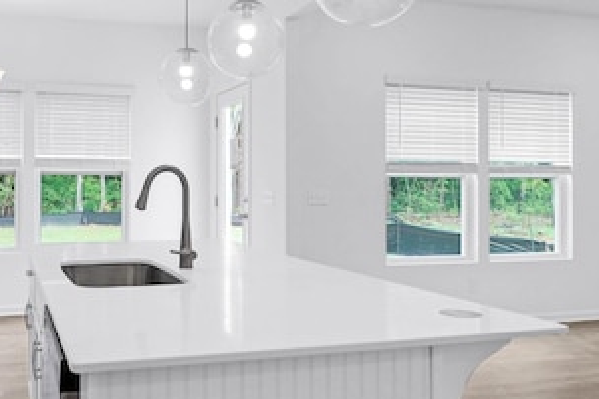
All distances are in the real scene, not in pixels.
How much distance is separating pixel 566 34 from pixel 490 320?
17.4ft

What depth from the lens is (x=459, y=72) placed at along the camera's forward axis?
6033mm

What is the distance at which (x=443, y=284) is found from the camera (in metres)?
5.99

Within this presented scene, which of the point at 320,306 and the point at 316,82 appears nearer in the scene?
the point at 320,306

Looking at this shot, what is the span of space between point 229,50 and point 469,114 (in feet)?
12.1

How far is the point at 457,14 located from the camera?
237 inches

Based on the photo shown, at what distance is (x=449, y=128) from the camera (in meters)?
6.04

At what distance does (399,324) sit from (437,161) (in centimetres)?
440

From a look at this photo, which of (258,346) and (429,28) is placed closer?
(258,346)

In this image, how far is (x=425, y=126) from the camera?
595 centimetres

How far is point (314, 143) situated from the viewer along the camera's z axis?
5.41m

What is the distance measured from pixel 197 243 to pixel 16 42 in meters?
3.32

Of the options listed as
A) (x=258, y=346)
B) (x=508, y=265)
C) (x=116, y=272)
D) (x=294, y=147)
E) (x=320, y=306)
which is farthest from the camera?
(x=508, y=265)

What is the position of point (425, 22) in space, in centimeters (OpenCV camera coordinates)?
(100, -146, 587)

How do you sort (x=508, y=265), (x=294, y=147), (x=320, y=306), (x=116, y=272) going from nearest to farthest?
1. (x=320, y=306)
2. (x=116, y=272)
3. (x=294, y=147)
4. (x=508, y=265)

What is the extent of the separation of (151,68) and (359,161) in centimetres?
216

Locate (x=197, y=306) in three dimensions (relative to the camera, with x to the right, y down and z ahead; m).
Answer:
(-0.28, 0.29, 1.85)

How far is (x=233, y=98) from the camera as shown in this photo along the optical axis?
20.3ft

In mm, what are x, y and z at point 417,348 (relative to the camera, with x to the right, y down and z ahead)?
(259, 340, 1650)

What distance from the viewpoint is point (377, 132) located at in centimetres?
569

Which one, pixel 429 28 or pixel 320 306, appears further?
pixel 429 28

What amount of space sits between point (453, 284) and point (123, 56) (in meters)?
3.51

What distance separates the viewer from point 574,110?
6540 millimetres
